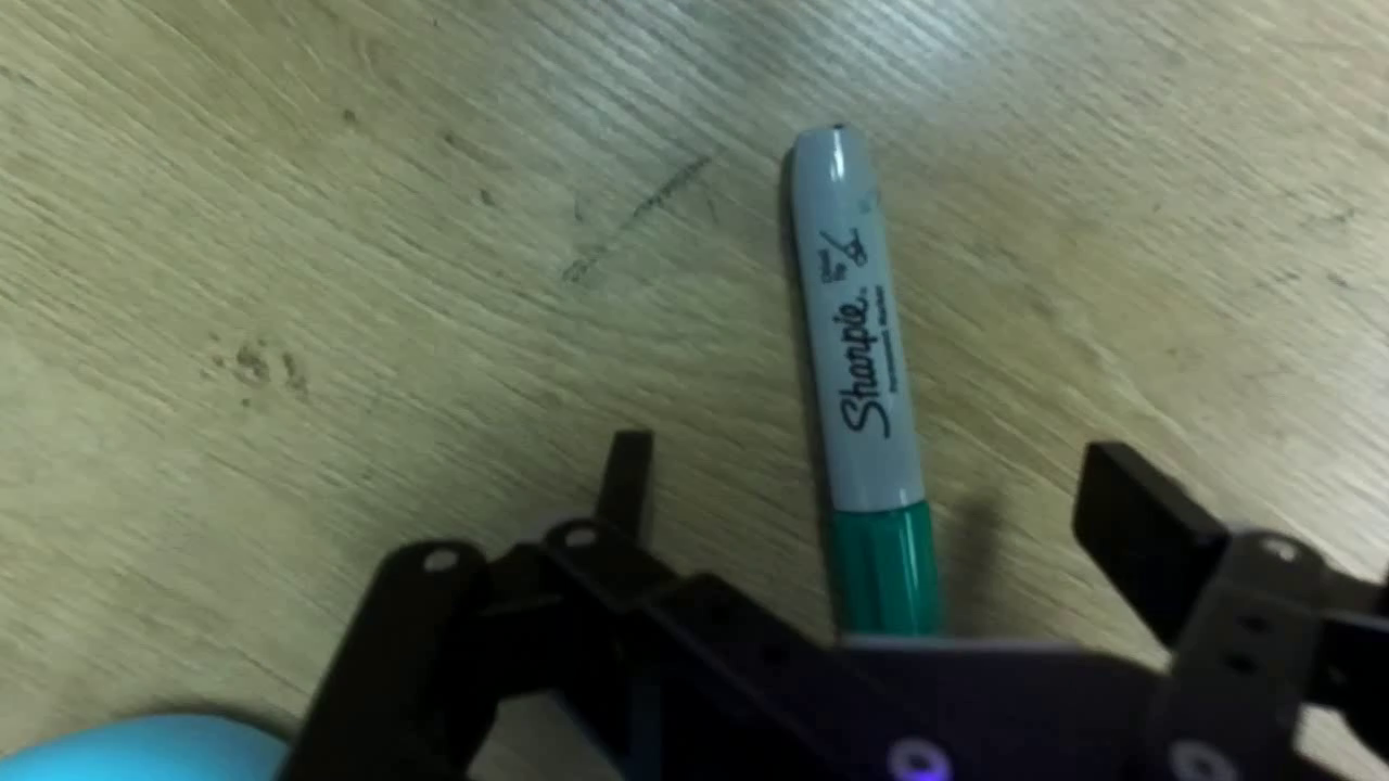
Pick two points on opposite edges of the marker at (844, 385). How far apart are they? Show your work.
Actual size ≈ 2.0 cm
Endpoints: (812, 389), (904, 378)
Size in the image = √((904 - 812)² + (389 - 378)²) = 93 px
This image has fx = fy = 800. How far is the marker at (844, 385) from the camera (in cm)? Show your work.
Distance = focal length · actual size / size in the image = 800 · 2.0 / 93 = 17.2 cm
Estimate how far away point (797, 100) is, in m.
0.179
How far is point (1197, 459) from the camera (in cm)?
19.0
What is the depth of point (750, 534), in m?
0.190
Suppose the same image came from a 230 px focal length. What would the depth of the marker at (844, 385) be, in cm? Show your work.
Distance = focal length · actual size / size in the image = 230 · 2.0 / 93 = 4.9 cm
